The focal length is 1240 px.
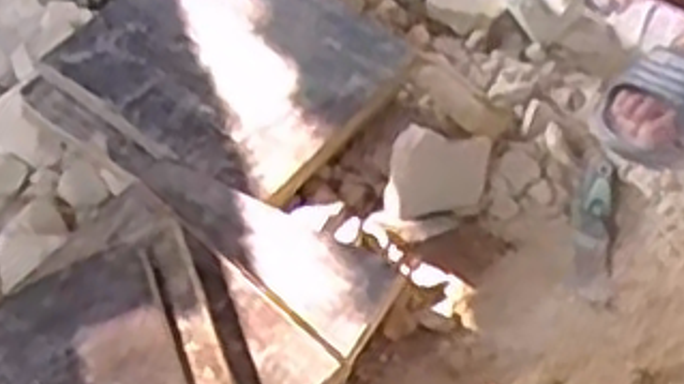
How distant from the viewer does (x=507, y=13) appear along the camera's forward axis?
4.196 feet

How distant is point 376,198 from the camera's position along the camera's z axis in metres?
1.100

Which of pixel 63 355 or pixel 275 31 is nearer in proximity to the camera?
pixel 63 355

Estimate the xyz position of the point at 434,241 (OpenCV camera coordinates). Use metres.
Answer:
(0.079, 0.042, 1.063)

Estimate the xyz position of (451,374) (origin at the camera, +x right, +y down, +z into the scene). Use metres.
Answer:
(0.085, 0.142, 0.969)

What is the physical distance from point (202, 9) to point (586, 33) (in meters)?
0.442

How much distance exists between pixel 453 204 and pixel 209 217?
23.6cm

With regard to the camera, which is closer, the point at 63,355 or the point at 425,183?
the point at 63,355

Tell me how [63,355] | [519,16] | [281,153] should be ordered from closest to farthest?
[63,355] → [281,153] → [519,16]

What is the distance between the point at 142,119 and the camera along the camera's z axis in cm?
104.0

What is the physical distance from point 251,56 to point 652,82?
395mm

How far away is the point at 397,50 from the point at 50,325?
0.428 meters

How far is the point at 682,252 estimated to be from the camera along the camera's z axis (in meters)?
1.055

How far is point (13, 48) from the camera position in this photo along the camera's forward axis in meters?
1.198

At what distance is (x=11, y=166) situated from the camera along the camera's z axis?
112.2cm

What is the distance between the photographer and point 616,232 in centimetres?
108.5

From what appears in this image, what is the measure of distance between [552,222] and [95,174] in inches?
16.22

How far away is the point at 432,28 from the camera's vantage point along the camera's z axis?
1310 mm

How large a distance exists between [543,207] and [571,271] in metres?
0.081

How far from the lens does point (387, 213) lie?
1.058 m

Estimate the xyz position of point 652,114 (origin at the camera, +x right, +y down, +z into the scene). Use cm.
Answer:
(29.4, -7.3, 118.9)

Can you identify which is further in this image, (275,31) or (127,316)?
(275,31)

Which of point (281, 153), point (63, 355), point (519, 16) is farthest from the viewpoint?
point (519, 16)
